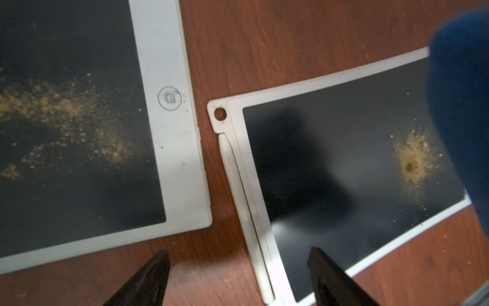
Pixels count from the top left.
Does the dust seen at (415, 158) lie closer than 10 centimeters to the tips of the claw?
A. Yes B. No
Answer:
B.
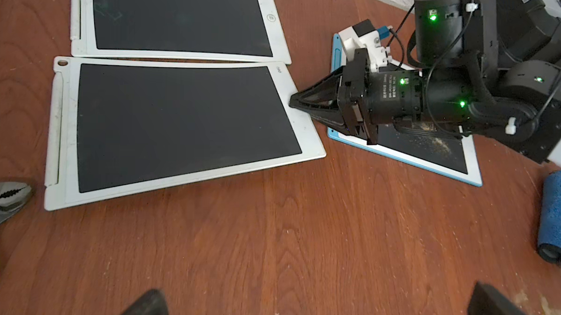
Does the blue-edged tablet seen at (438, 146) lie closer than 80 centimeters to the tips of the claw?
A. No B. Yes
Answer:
B.
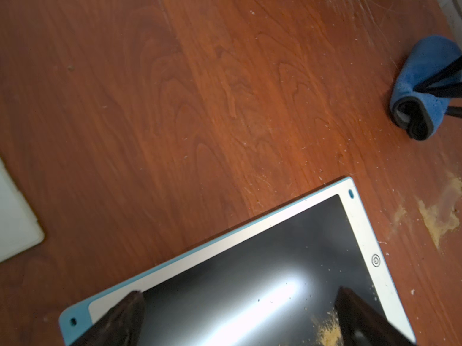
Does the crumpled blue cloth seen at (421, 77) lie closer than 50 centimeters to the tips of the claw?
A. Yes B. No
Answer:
A.
